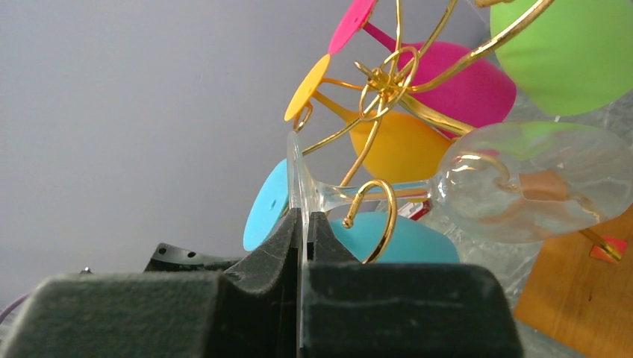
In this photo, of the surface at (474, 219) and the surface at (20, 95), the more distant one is the surface at (20, 95).
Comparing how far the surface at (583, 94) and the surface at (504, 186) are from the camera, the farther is the surface at (583, 94).
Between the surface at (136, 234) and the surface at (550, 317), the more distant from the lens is the surface at (136, 234).
